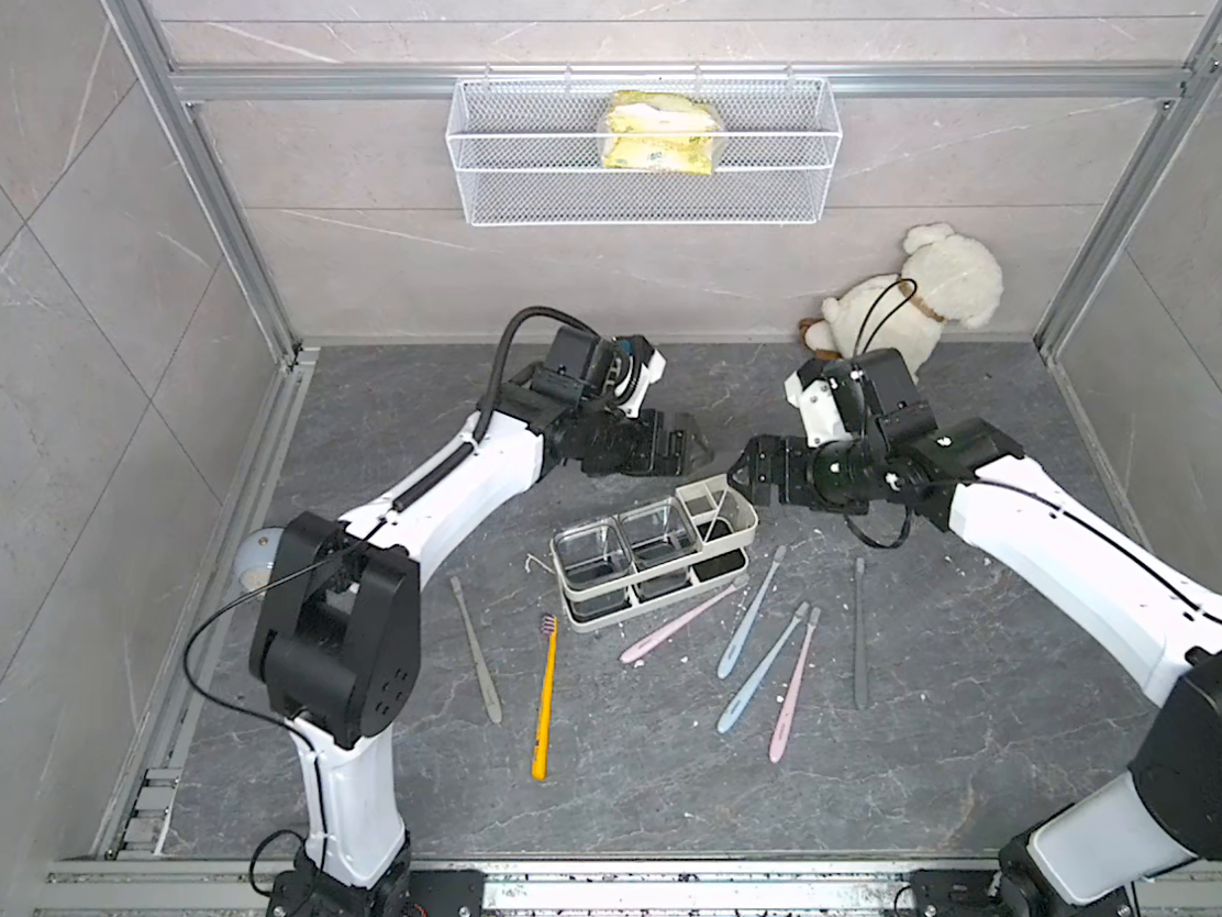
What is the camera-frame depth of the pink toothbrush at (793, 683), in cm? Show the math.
Actual span ~ 17.8 cm
Opposite edges: (771, 759), (815, 607)
Apparent span = sqrt((815 - 771)**2 + (759 - 607)**2) = 158 px
Focal length ~ 800 px
Distance from the camera = focal length * actual span / apparent span = 800 * 17.8 / 158 = 90.1 cm
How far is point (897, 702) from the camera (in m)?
0.885
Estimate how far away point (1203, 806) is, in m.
0.449
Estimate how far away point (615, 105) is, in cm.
89.6
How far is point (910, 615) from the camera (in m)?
0.953
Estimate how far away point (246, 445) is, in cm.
117.7
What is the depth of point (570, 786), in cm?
82.7
